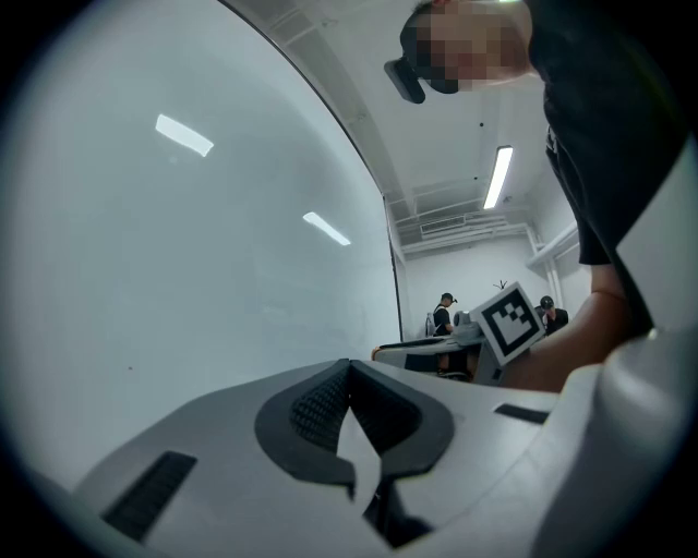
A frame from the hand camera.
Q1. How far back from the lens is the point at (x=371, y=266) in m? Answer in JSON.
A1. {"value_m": 0.38}

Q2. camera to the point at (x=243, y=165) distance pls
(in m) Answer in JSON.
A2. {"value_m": 0.13}

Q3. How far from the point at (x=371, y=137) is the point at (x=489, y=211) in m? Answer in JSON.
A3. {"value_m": 2.78}

